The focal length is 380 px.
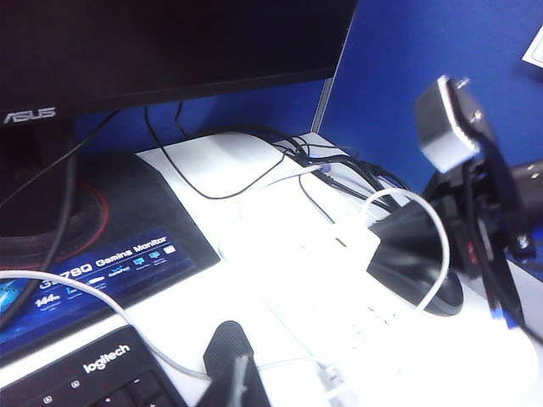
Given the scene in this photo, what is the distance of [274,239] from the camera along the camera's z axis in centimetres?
40.0

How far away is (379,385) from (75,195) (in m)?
0.298

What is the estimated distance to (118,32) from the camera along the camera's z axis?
25.7 cm

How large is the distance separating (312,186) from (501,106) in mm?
251

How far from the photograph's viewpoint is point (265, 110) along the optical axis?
61.5 cm

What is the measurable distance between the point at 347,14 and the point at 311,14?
0.175ft

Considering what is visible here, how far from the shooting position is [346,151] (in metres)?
0.686

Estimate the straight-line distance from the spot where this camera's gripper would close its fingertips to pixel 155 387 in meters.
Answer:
0.190

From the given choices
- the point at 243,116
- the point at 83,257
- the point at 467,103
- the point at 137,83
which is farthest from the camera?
the point at 243,116

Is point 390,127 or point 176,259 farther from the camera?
point 390,127

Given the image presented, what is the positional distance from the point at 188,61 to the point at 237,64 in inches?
2.00

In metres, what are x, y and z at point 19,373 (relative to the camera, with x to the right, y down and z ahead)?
(-0.175, 0.114, 0.259)

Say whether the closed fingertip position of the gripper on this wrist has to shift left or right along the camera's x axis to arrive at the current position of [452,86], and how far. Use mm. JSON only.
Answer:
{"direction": "right", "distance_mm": 114}

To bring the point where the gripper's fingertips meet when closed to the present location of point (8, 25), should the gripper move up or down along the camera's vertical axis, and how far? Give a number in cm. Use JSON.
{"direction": "up", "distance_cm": 13.8}

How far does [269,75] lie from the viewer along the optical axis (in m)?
0.376

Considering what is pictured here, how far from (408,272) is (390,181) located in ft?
0.933

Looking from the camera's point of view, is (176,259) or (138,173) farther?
(138,173)

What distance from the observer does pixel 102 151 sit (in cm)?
45.5

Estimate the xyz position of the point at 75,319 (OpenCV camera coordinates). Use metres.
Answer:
(-0.153, 0.086, 0.292)

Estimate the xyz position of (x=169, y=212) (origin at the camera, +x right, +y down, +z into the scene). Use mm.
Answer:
(-115, 8, 404)

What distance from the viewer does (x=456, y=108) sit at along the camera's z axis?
0.223 metres

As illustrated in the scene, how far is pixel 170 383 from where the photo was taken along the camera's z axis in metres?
0.260

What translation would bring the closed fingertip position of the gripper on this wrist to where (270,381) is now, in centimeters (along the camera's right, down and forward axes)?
(0.3, 9.2, 19.0)

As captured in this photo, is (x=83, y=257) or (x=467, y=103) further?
(x=83, y=257)

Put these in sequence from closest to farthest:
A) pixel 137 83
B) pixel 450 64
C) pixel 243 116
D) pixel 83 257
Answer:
pixel 137 83 < pixel 83 257 < pixel 450 64 < pixel 243 116

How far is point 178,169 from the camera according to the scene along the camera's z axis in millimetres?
478

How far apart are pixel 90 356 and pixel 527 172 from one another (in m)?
0.318
